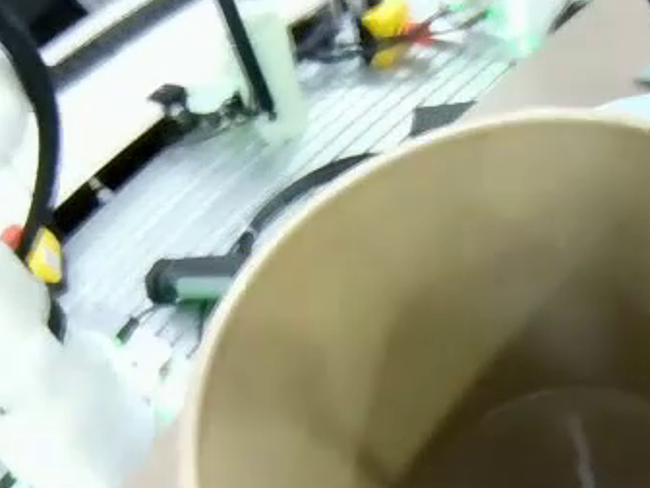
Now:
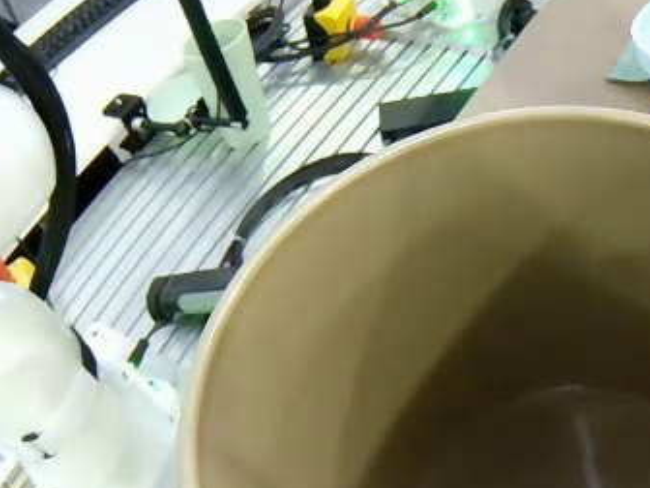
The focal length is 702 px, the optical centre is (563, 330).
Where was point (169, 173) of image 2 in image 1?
[201, 162]
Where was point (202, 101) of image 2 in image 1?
[237, 93]
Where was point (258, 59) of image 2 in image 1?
[302, 57]
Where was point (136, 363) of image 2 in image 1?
[122, 339]
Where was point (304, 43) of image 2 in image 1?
[353, 46]
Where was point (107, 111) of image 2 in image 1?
[151, 98]
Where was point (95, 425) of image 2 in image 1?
[56, 388]
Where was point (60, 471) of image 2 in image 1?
[16, 430]
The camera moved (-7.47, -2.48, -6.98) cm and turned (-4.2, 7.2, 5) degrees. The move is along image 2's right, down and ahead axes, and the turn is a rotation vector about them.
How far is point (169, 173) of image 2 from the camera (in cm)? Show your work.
In image 1: (201, 162)
Lens distortion: too large to triangulate
Depth by eye ≈ 81.5 cm
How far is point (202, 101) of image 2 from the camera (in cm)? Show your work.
In image 1: (237, 93)
Lens distortion: too large to triangulate
Depth by eye ≈ 78.5 cm
